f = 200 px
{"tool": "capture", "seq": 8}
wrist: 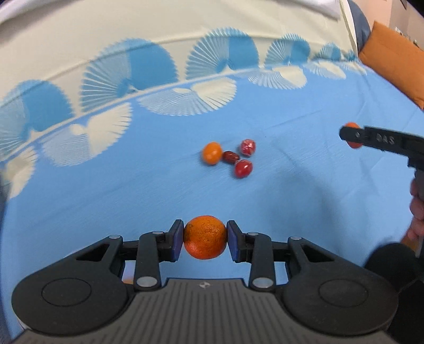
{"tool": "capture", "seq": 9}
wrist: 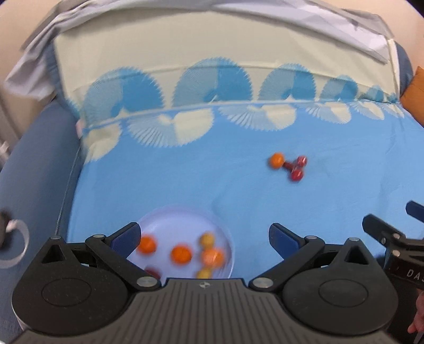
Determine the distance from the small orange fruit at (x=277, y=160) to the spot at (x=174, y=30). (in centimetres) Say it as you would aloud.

forty-eight centimetres

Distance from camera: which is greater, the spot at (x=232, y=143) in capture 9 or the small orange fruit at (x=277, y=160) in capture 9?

the spot at (x=232, y=143) in capture 9

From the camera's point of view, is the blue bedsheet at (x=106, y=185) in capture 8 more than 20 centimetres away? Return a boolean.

true

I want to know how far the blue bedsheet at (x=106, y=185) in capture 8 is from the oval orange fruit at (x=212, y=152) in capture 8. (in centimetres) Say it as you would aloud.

twenty-one centimetres

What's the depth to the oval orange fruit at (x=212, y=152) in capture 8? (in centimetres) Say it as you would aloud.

thirty-four centimetres

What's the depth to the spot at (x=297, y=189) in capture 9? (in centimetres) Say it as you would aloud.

forty-three centimetres

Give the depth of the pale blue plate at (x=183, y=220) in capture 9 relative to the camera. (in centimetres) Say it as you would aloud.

thirty-eight centimetres

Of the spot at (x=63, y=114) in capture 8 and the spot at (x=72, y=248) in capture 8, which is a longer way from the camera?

the spot at (x=63, y=114) in capture 8

